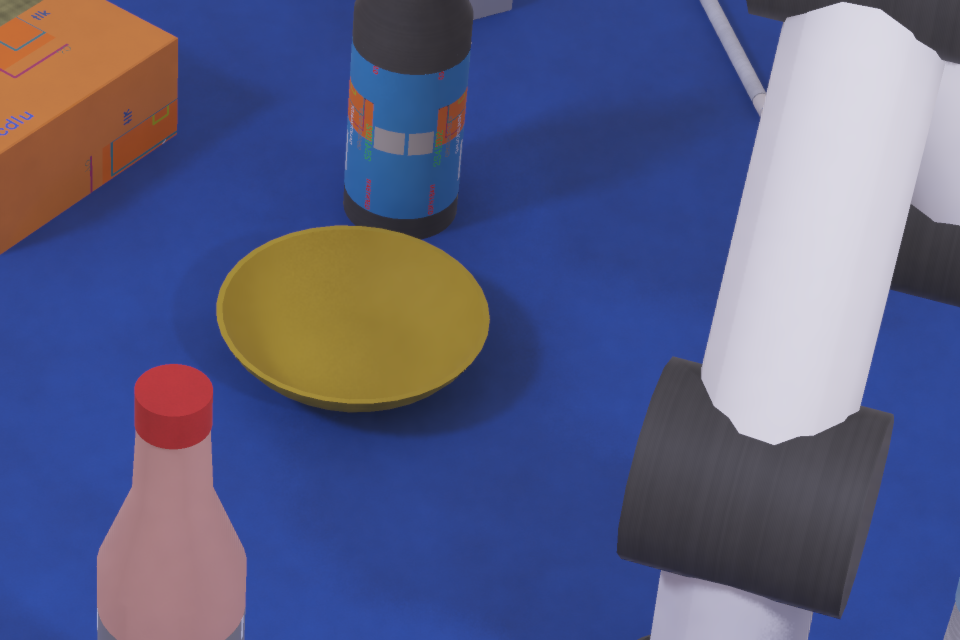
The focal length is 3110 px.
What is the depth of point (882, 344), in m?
1.595
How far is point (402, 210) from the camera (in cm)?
161.7
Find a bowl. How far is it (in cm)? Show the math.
Pixel: (352, 317)
Edge pixels: (217, 319), (489, 319)
Span in pixels = 489 − 217 = 272 px
Real span ≈ 13.4 cm
Depth = focal length × real span ÷ span in pixels = 3110 × 13.4 ÷ 272 = 153.2 cm
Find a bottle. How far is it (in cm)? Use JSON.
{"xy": [172, 525], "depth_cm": 121.1}
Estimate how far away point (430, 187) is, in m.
1.612
